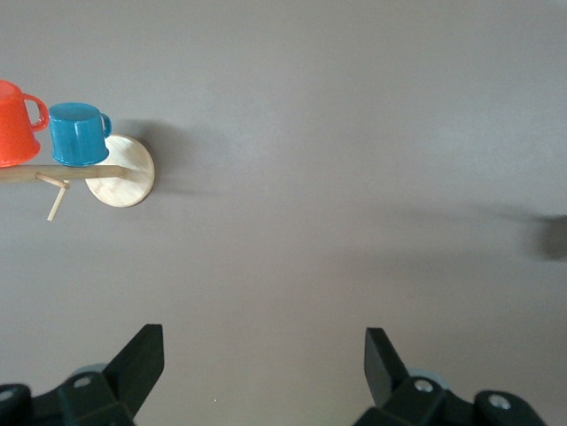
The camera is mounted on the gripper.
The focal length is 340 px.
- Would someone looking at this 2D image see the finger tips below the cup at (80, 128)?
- Yes.
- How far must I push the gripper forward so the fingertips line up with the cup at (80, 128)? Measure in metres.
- 0.315 m.
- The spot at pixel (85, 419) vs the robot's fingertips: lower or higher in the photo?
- The spot at pixel (85, 419) is lower in the photo.
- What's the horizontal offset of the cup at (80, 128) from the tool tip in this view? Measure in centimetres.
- 27.1 cm to the left, roughly.
